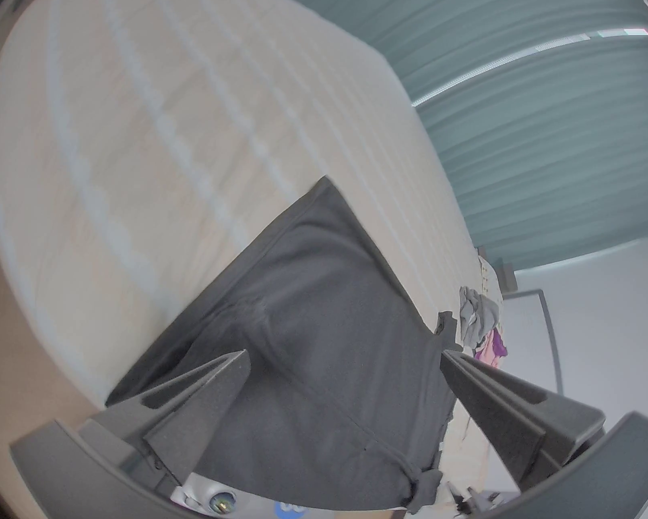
<question>Of the spot at (367, 292) and the spot at (253, 175), which is a longer way from the camera?</question>
<answer>The spot at (367, 292)</answer>
<question>Report the point-to-point distance between the spot at (253, 175) and the spot at (381, 182). Give it in millimeters.</question>
<answer>259 mm</answer>
<question>Depth check: is the spot at (465, 427) in front of the spot at (318, 261) from the camera's point of view?</question>
<answer>No</answer>
